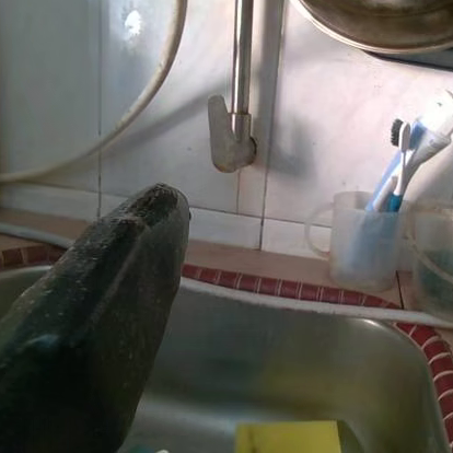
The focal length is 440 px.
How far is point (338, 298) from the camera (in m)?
0.389
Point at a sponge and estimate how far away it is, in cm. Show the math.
Position in the image: (288, 437)
Edge pixels: (236, 437), (338, 437)
Apparent size = 338 − 236 = 102 px
Actual size ≈ 9.0 cm
Distance = focal length × actual size / apparent size = 440 × 9.0 / 102 = 38.8 cm
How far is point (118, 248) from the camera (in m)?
0.069
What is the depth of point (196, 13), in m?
0.430
